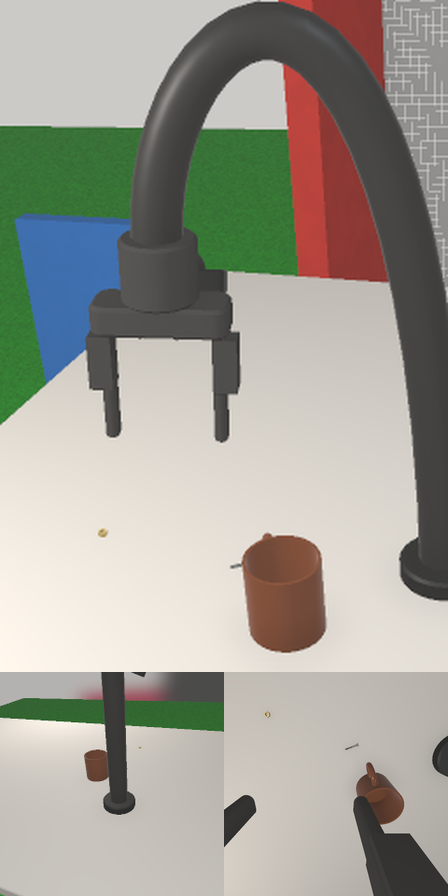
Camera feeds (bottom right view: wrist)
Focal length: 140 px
Question: What's the camera's distance to the nut located at 265,714 in centimetres? Reply in plain English.
Answer: The z-distance from the camera to the nut located at 265,714 is 27.4 cm.

Question: Please report the distance between the lens and the bolt located at 352,746. [centimetres] Reply in plain English.
Answer: In this image, the depth of the bolt located at 352,746 is roughly 28.9 cm.

Question: Is it the mug located at 380,799 or the spot at pixel 238,873 that's farther from the camera? Reply in plain English.
Answer: Between the spot at pixel 238,873 and the mug located at 380,799, the one that lies farther from the camera is the spot at pixel 238,873.

Question: Which one is more in the foreground, the spot at pixel 305,688 or the spot at pixel 322,786? Reply in plain English.
Answer: When the spot at pixel 305,688 and the spot at pixel 322,786 are compared by distance to the camera, the closer is the spot at pixel 305,688.

Question: Depth reading at the spot at pixel 350,793 in centimetres? Reply in plain English.
Answer: The distance from the camera to the spot at pixel 350,793 comes out to 33.5 cm.

Question: Let me know whether the spot at pixel 267,881 is farther from the camera than 38 cm. Answer yes or no.
Answer: Yes.

Question: Relative to the camera, is the spot at pixel 319,707 farther off than the spot at pixel 447,858? Answer yes or no.
Answer: No.

